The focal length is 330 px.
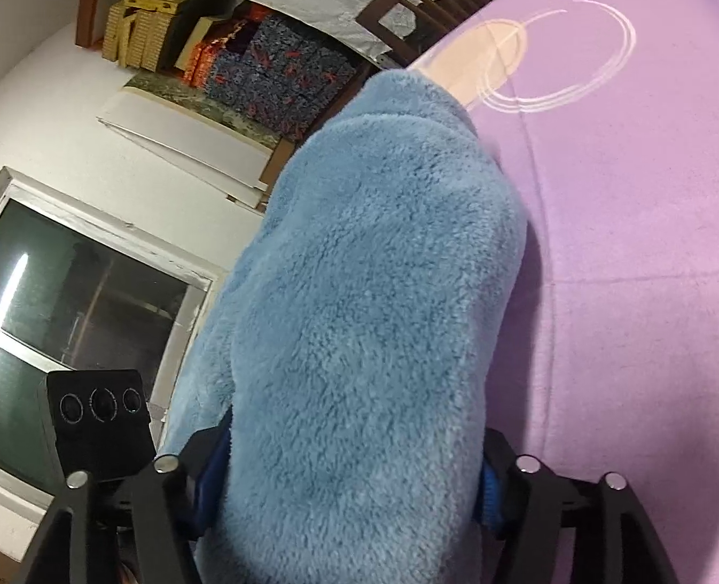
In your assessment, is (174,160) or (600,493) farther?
(174,160)

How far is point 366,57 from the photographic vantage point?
0.847m

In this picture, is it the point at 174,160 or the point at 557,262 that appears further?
the point at 174,160

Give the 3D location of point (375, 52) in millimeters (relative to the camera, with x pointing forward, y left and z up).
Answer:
(744, -52, 672)

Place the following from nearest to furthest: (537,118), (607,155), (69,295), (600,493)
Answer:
(600,493)
(607,155)
(537,118)
(69,295)

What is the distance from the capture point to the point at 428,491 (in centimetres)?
6.3

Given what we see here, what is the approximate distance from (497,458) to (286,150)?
1.429 m

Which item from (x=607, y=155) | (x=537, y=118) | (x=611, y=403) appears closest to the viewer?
(x=611, y=403)

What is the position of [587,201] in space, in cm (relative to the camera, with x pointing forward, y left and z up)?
(11.3, -9.8, 4.1)

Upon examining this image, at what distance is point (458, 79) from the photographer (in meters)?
0.246

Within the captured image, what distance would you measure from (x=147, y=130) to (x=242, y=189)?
0.477 meters

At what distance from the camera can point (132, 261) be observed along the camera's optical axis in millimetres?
1016

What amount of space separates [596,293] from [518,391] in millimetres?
47

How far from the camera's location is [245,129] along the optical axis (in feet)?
3.978

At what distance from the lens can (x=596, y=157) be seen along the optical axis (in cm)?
11.5

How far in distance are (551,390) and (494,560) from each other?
0.063 meters

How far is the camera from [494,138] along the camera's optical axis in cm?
18.2

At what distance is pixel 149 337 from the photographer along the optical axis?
101.2 centimetres

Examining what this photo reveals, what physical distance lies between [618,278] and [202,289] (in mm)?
1264

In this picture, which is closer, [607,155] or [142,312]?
[607,155]

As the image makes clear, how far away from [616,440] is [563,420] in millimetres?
21

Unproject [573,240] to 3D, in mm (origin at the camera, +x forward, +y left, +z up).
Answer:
(114, -88, 23)

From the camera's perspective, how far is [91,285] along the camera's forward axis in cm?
91.2
